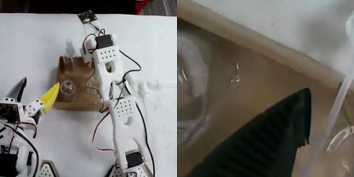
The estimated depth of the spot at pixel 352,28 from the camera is 0.169 metres.
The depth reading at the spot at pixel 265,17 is 0.194 metres.
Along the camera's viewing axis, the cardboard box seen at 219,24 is 0.151 metres out.
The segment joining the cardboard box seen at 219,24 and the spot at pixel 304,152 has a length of 0.088 metres.
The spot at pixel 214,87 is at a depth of 0.198 metres.
